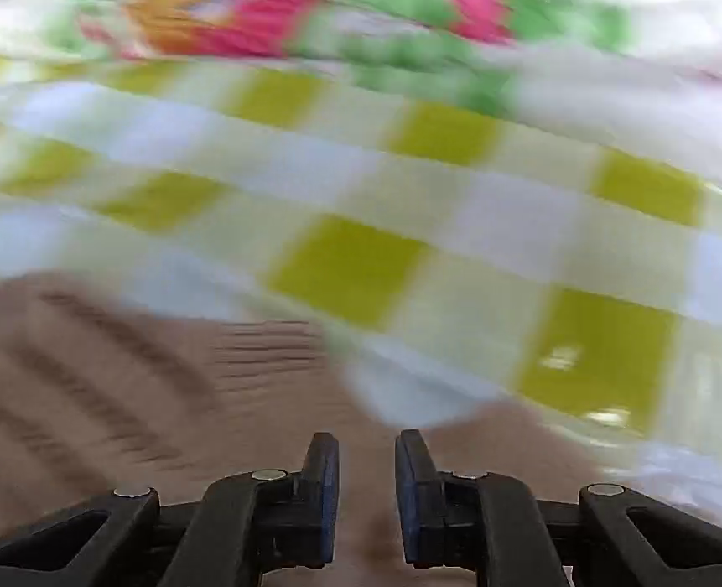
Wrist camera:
### The surface at column 42, row 86 is it farther from camera than the surface at column 574, row 322? Yes or no?
Yes

### The surface at column 398, row 28 is it farther from camera than the surface at column 141, row 522? Yes or no?
Yes

### The surface at column 353, row 147 is it farther from camera than the surface at column 314, row 267? Yes or no?
Yes

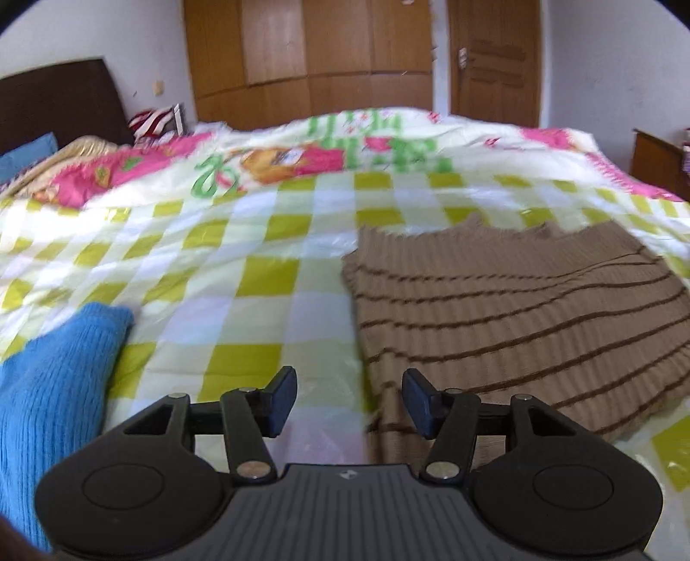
### The surface at column 408, row 27 is it farther from camera than the surface at column 395, row 128? Yes or no?
Yes

### The surface at column 353, row 87 is it farther from camera than the surface at column 613, row 295? Yes or no?
Yes

### The surface at column 272, row 475 is it farther from camera than the surface at column 504, row 278? Yes or no?
No

